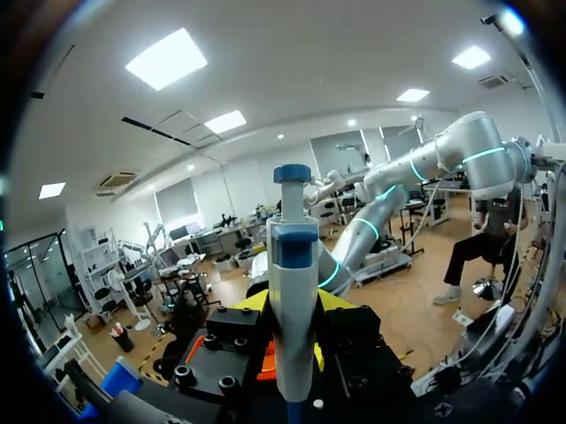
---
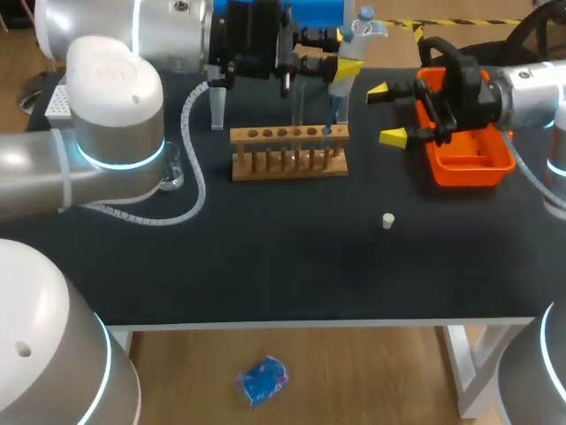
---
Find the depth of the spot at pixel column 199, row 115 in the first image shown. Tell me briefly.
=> About 2.08 m.
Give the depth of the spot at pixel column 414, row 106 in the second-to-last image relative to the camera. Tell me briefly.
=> The spot at pixel column 414, row 106 in the second-to-last image sits about 3.23 m away.
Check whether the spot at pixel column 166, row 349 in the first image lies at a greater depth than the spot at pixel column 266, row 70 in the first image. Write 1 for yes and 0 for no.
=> 0
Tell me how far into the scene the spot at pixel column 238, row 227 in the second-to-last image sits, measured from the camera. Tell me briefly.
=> Estimated at 4.16 m.
